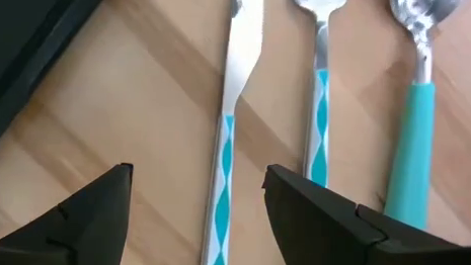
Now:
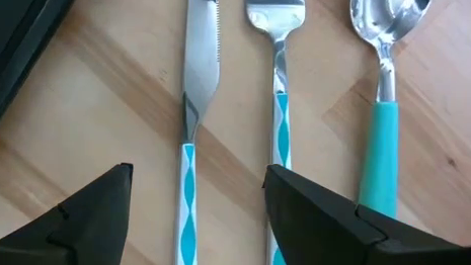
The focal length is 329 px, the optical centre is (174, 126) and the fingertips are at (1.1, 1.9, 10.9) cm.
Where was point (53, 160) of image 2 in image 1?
[91, 127]
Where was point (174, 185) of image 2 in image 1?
[210, 160]
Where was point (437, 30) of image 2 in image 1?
out of view
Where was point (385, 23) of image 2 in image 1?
[424, 5]
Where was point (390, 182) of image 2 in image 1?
[422, 168]
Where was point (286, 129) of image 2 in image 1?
[325, 106]
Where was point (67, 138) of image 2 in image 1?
[107, 105]
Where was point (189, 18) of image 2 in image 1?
out of view
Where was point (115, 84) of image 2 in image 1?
[159, 53]
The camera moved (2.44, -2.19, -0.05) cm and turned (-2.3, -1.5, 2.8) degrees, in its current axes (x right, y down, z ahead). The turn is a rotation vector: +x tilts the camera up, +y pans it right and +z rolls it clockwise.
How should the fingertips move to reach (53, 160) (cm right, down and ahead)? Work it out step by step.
Match in image 1: (91, 127)
Lens distortion: small
Corrected for the turn = (91, 127) rotated by (2.3, 1.5, -2.8) degrees = (100, 118)
Disparity in x = 100 - 53 = 47 px
Pixels from centre = 100 - 174 = -74 px
Depth = (focal length · move right - pixels from centre · move ahead) / disparity = (329 · 2.44 - (-74) · (-0.05)) / 47 = (802.76 - 3.7) / 47 = 799.06 / 47 = 17.0 cm
Right of the camera = (x - centre x) · depth / focal length = (53 - 174) · 17.0 / 329 = -6.3 cm
Down from the camera = (y - centre y) · depth / focal length = (160 - 126) · 17.0 / 329 = 1.8 cm
Offset = (right, down, depth) - fingertips = (-6.3, 1.8, 17.0) - (1.1, 1.9, 10.9) = (-7.4, -0.1, 6.1) cm
Between the fingers? no
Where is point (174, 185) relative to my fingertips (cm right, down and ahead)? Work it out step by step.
Match in image 1: (210, 160)
Lens distortion: small
Corrected for the turn = (210, 160) rotated by (2.3, 1.5, -2.8) degrees = (220, 145)
Disparity in x = 220 - 174 = 46 px
Pixels from centre = 220 - 174 = 46 px
Depth = (focal length · move right - pixels from centre · move ahead) / disparity = (329 · 2.44 - 46 · (-0.05)) / 46 = (802.76 - (-2.3)) / 46 = 805.06 / 46 = 17.5 cm
Right of the camera = (x - centre x) · depth / focal length = (174 - 174) · 17.5 / 329 = 0.0 cm
Down from the camera = (y - centre y) · depth / focal length = (185 - 126) · 17.5 / 329 = 3.1 cm
Offset = (right, down, depth) - fingertips = (0.0, 3.1, 17.5) - (1.1, 1.9, 10.9) = (-1.1, 1.2, 6.6) cm
Between the fingers? no
